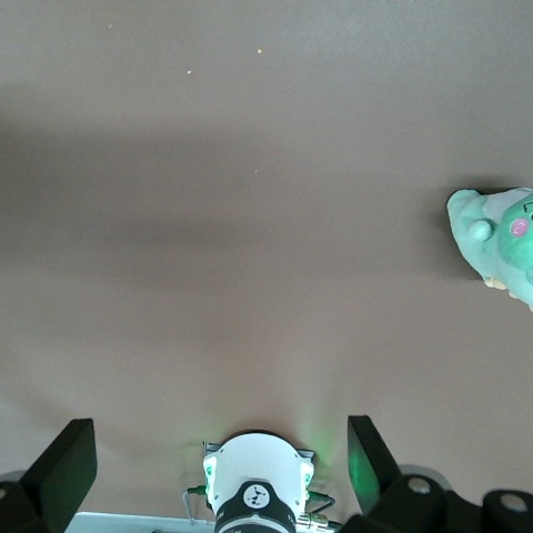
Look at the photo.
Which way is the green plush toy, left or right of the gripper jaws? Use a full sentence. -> The lateral correction needed for the green plush toy is to the right.
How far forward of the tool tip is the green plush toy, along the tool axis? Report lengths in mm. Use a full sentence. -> The axial distance from the jaws to the green plush toy is 232 millimetres.
